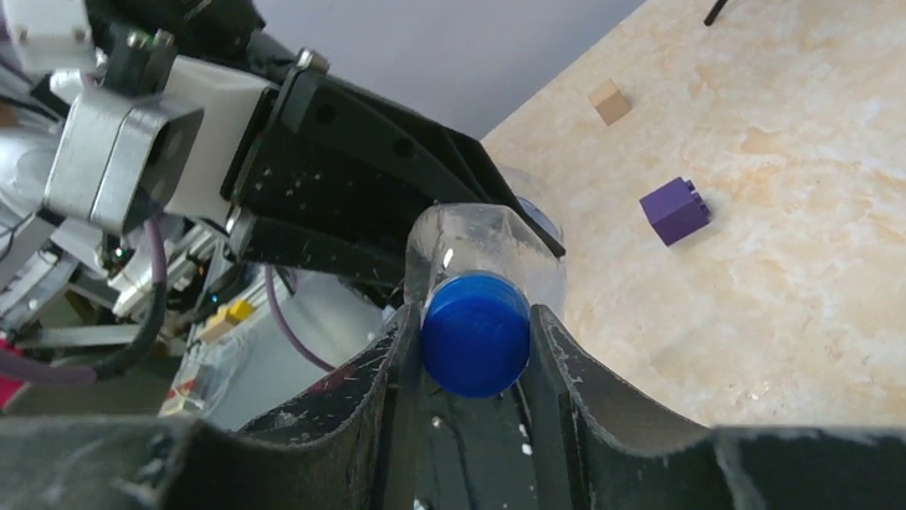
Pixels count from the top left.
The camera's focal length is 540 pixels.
To put the blue cap seen at column 476, row 320 at the purple cube seen at column 674, row 208, which way in the frame must it move? Answer with up or down. Up
Is the blue cap seen at column 476, row 320 found to the left or right of the purple cube seen at column 674, row 208 in this wrist-cam image? Left
For grasp planning: is the width of the purple cube seen at column 674, row 208 less than 4 inches? Yes
Hey, can you tell me whether the purple cube seen at column 674, row 208 is closer to the camera or farther from it than the blue cap seen at column 476, row 320? Farther
